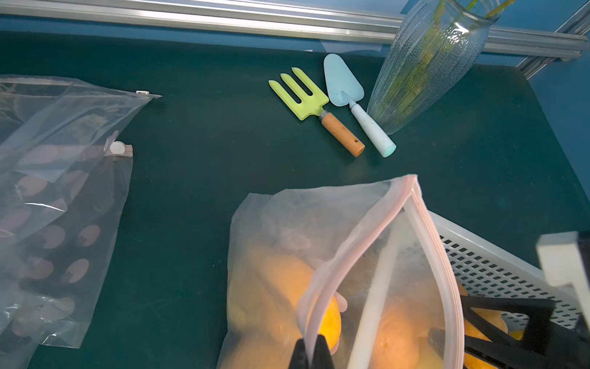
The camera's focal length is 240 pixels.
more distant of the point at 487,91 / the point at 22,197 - The point at 487,91.
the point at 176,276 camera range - 28.6cm.
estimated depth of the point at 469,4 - 26.2cm.
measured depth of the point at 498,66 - 54.6cm.
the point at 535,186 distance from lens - 43.6cm.
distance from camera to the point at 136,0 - 32.6cm.
